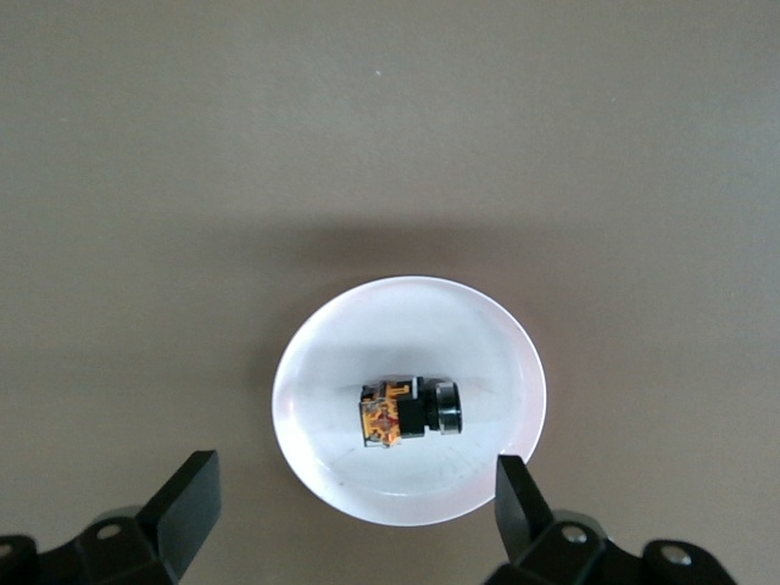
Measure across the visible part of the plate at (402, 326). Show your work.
True size ~ 18.6 cm
Edge pixels: (319, 496), (496, 303)
Size in the image = sqrt((496 - 319)**2 + (496 - 303)**2) = 262 px
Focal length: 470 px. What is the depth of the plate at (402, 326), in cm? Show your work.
Distance from the camera = focal length * true size / size in the image = 470 * 18.6 / 262 = 33.4 cm
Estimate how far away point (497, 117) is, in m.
0.295
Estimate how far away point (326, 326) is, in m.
0.318
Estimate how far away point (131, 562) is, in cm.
9.4
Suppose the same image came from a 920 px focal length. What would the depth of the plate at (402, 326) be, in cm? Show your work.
Distance from the camera = focal length * true size / size in the image = 920 * 18.6 / 262 = 65.3 cm
